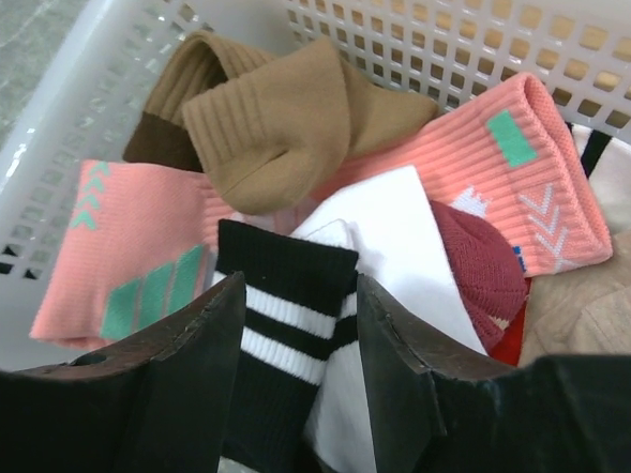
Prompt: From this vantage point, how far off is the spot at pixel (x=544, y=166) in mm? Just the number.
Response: 159

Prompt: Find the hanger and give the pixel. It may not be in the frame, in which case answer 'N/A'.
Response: N/A

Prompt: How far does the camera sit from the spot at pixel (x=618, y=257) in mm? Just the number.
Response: 163

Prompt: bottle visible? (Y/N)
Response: N.

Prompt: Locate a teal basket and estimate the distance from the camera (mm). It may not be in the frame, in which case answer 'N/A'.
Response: N/A

